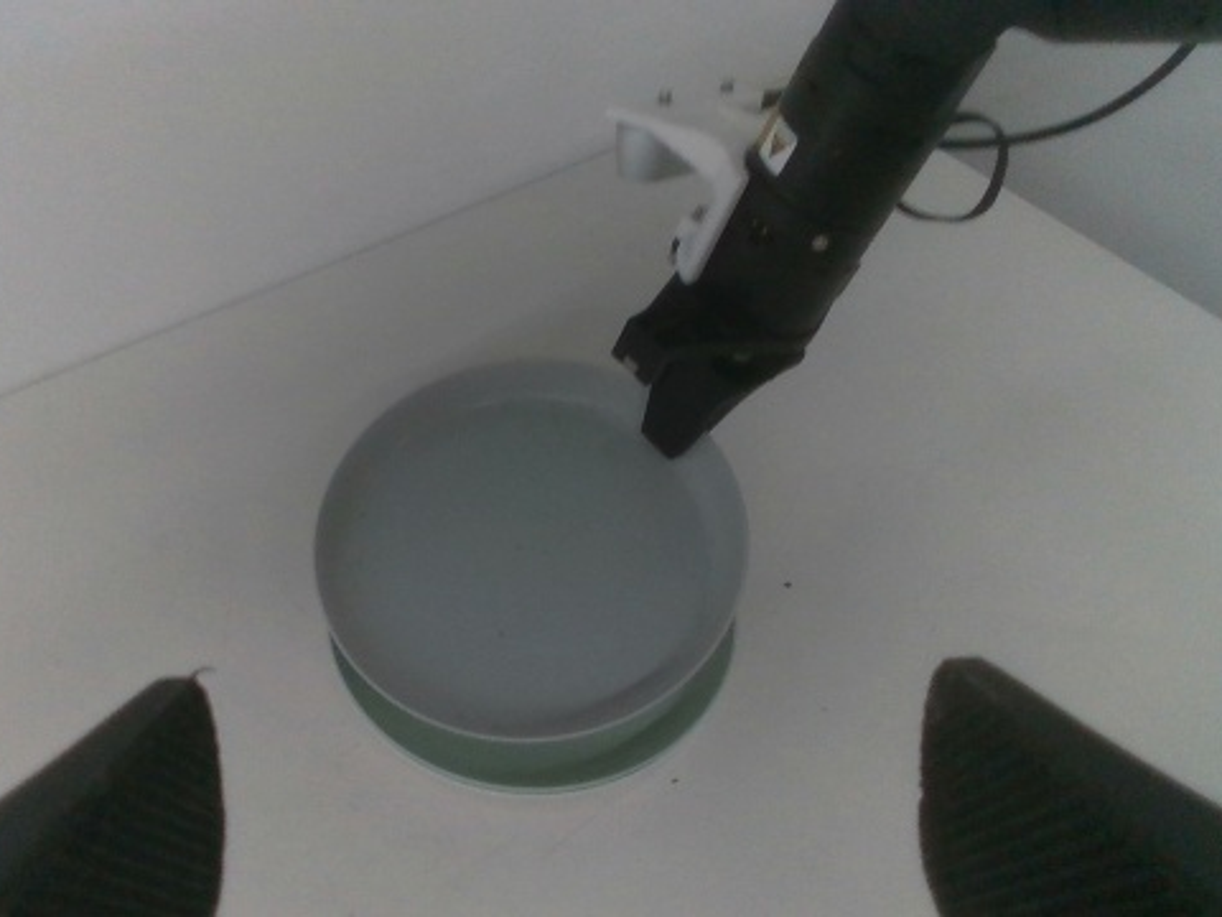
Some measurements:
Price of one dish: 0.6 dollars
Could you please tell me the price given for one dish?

0.6 dollars

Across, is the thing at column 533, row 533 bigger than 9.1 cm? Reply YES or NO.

YES

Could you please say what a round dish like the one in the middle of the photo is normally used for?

Holding or serving food

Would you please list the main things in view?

Grey dish, green dish, black robot arm, gripper fingers, cable, white surface

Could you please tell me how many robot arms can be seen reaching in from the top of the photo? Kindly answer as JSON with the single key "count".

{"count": 1}

